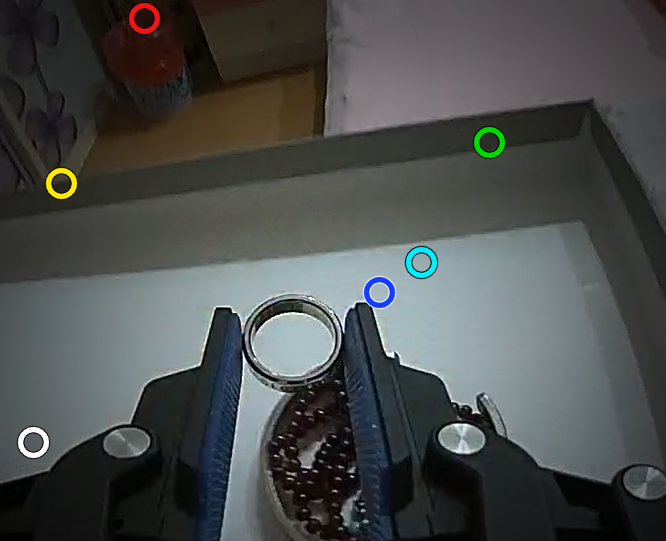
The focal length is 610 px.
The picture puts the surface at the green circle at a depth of 21.1 centimetres.
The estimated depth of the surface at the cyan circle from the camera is 20.8 centimetres.
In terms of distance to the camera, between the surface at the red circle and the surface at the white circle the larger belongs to the surface at the red circle.
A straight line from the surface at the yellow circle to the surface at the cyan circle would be 15.3 centimetres long.
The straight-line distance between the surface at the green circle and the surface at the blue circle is 6.6 centimetres.
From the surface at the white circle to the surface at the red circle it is 187.6 centimetres.
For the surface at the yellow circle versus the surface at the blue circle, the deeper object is the surface at the yellow circle.
